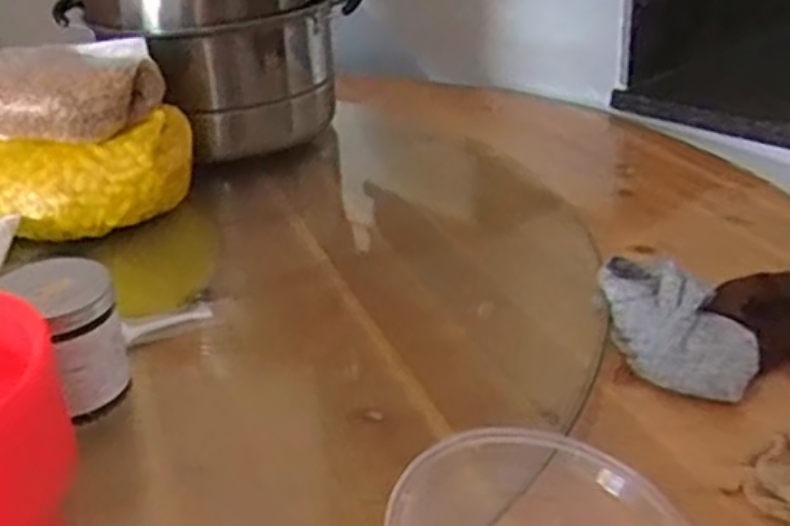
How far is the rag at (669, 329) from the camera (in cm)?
66.8
